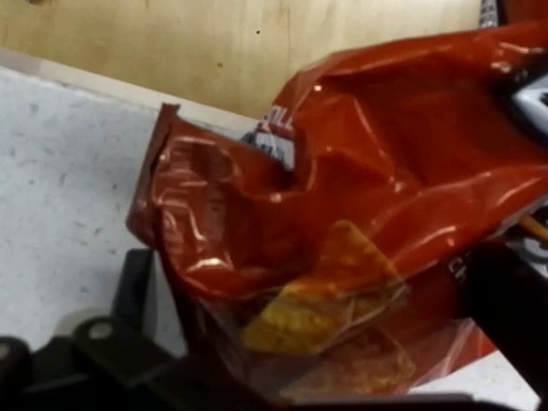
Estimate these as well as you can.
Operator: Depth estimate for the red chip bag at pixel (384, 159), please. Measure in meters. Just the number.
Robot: 0.126
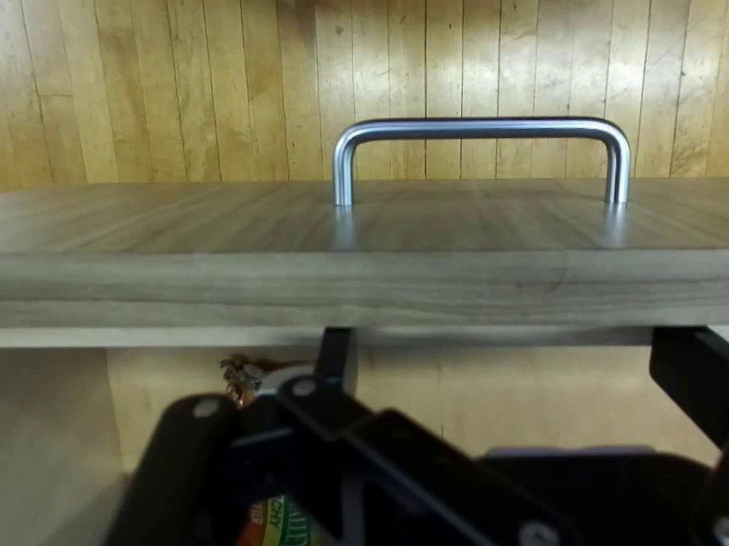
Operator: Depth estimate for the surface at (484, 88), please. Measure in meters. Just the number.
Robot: 0.926
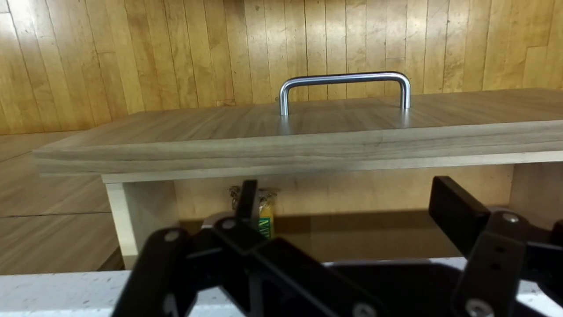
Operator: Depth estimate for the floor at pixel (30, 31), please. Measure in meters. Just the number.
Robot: 1.004
